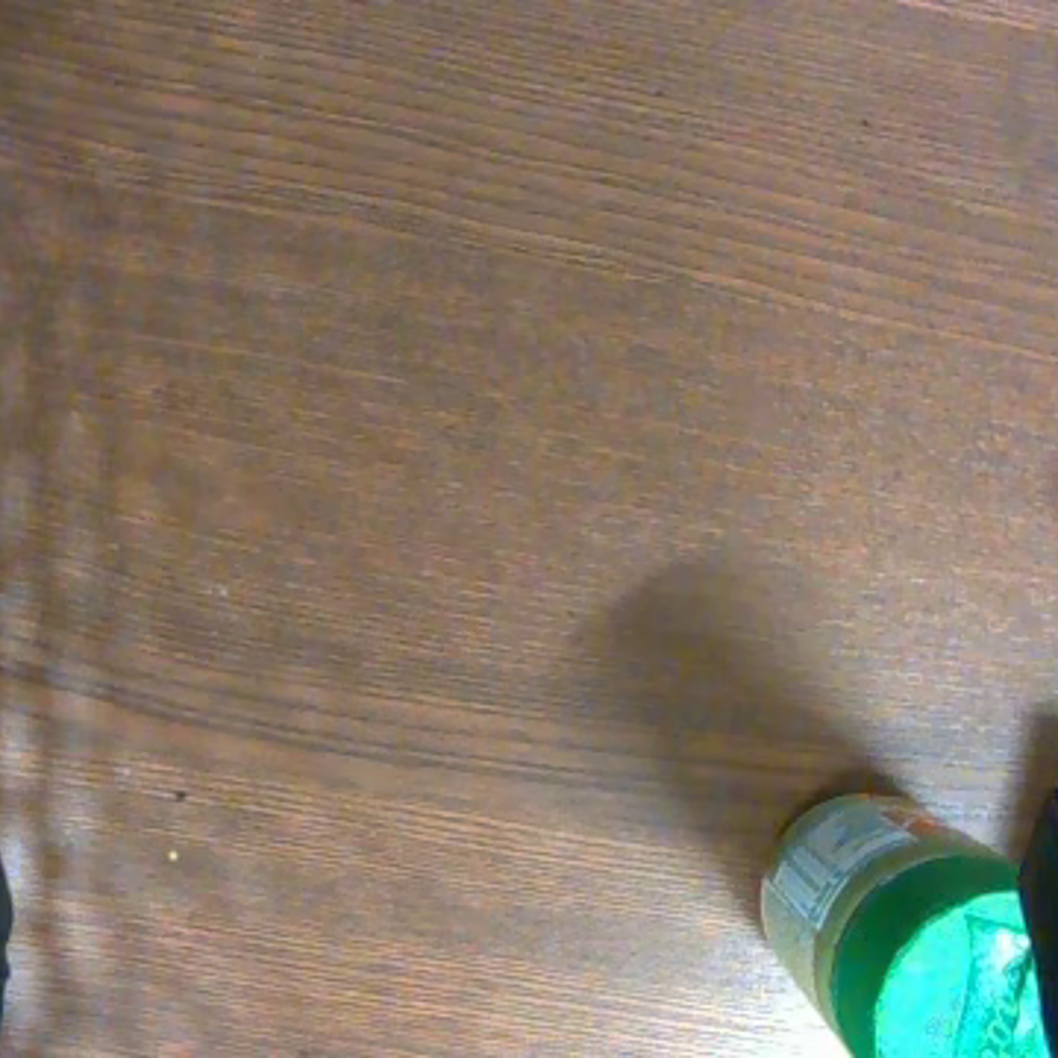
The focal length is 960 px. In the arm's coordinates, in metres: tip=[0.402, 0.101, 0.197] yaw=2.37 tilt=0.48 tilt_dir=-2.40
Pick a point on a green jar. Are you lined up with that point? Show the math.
Green jar: at (891, 894)
Spot straight below the gripper: (468, 651)
Gap right in the image ≈ 0.106 m
Gap up in the image ≈ -0.053 m
Image right, in the arm's axes = (cos(yaw), sin(yaw)) = (cos(2.37), sin(2.37)) = (-0.717, 0.697)
Image up, in the arm's axes = (-sin(yaw), cos(yaw)) = (-0.697, -0.717)
Move = gap right · image right + gap up · image up = 0.106 · (-0.717, 0.697) + (-0.053) · (-0.697, -0.717) = (-0.039, 0.112) m
Goal = tip + move = (0.402, 0.101) + (-0.039, 0.112) = (0.363, 0.213) m
Distance to move = √((-0.039)² + 0.112²) = 0.119 m
Lined up (within 0.02 m)? 0.119 ≥ 0.02, so no
